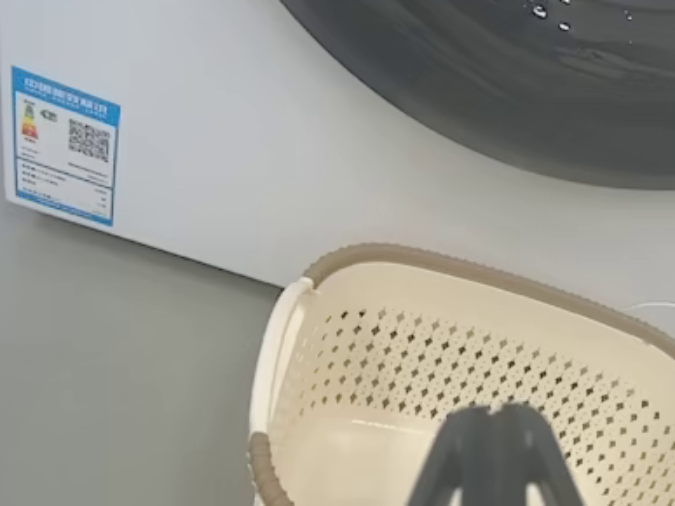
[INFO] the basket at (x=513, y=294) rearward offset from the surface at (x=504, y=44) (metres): 0.094
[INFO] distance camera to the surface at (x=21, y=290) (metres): 0.582
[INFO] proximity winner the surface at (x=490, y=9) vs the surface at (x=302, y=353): surface at (x=490, y=9)
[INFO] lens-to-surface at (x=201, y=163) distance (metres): 0.551
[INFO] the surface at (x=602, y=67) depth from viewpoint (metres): 0.414
